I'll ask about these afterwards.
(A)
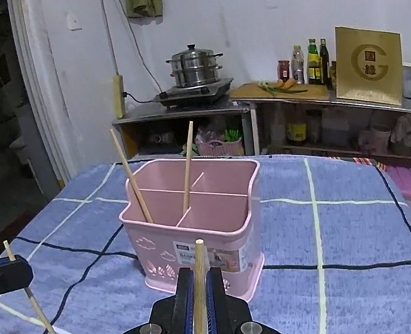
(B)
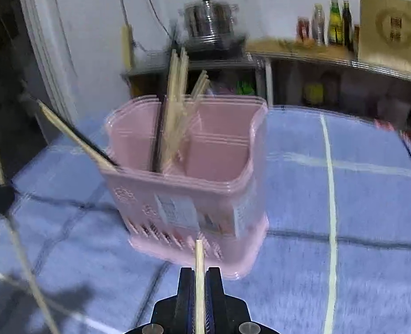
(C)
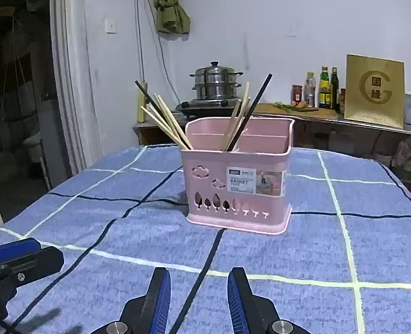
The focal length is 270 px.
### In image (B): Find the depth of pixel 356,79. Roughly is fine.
Pixel 356,79 sits about 1.2 metres away.

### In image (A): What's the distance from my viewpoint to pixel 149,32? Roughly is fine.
That's 1.6 metres.

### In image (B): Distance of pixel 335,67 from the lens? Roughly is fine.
Pixel 335,67 sits about 1.2 metres away.

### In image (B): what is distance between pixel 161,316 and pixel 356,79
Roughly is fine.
I get 1.5 metres.

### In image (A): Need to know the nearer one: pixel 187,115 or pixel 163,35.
It's pixel 187,115.

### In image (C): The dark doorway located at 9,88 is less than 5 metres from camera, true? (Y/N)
Y

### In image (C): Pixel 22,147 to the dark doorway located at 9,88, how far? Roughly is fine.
About 0.8 metres.

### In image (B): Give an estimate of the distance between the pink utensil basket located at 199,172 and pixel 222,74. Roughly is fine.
Estimated: 1.1 metres.

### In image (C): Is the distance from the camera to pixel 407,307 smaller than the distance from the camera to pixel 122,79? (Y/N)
Y

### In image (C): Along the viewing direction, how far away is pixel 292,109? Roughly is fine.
I'd estimate 1.3 metres.

